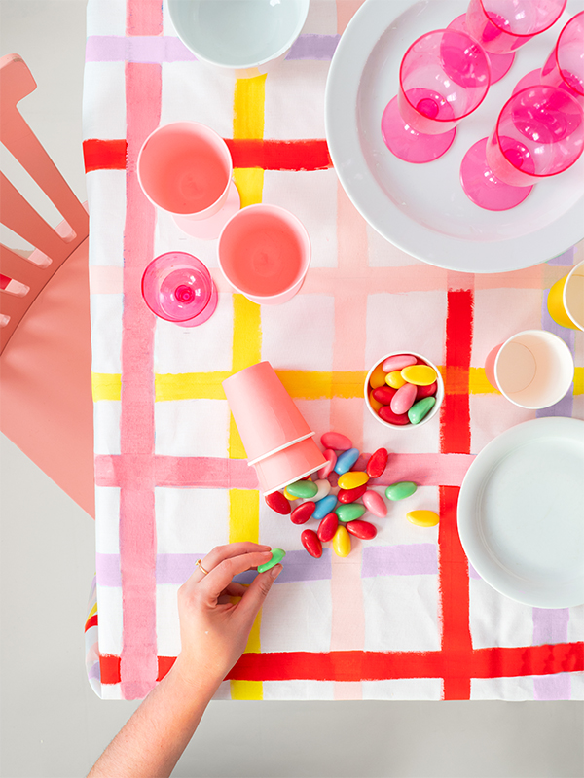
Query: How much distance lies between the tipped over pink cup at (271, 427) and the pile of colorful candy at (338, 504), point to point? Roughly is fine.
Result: The distance is about 116 mm.
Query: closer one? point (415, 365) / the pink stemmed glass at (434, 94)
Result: The pink stemmed glass at (434, 94) is closer.
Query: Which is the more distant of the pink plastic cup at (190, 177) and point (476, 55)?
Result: The pink plastic cup at (190, 177) lies farther out.
